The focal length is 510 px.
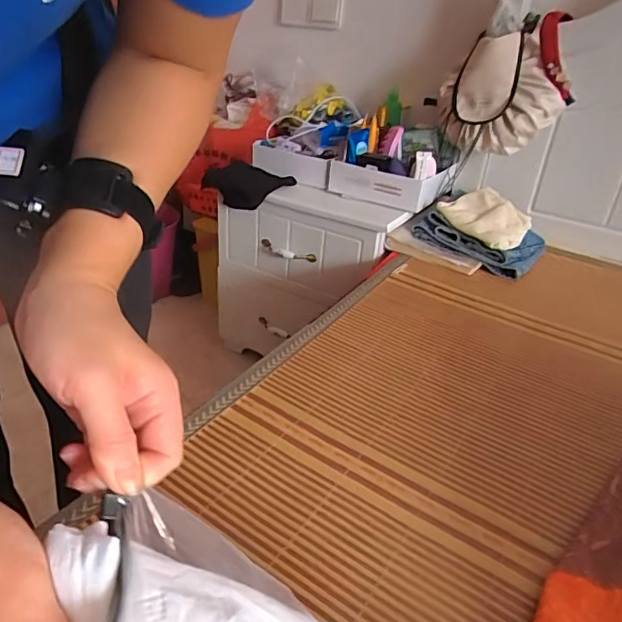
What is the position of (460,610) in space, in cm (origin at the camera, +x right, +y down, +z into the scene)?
(12.0, 24.0, 40.8)

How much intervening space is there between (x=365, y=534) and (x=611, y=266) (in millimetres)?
912

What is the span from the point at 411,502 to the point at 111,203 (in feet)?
1.259

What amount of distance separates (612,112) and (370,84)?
0.543 meters

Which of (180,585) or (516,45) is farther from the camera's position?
(516,45)

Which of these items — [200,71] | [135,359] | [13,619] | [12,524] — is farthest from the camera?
[200,71]

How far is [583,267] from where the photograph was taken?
3.687 ft

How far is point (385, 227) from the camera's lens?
101.1 cm

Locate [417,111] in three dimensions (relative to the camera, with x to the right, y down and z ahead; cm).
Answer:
(26.5, -49.5, 126.3)

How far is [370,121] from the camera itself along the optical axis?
109.2 cm

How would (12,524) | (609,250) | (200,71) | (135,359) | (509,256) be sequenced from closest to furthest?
(12,524) → (135,359) → (200,71) → (509,256) → (609,250)

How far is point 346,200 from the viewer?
1.088 metres

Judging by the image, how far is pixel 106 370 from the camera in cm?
23.7

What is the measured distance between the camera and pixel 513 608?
407mm

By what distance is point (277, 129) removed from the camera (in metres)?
1.308

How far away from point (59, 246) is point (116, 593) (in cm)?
17.3

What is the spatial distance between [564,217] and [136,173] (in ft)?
3.638

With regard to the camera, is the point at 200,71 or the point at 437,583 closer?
the point at 200,71

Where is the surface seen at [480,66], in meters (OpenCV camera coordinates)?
(0.334, -0.480, 1.002)

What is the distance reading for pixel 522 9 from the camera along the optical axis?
1033 mm

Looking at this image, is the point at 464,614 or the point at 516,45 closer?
the point at 464,614

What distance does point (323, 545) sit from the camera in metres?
0.444

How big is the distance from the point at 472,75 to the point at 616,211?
43.5 centimetres
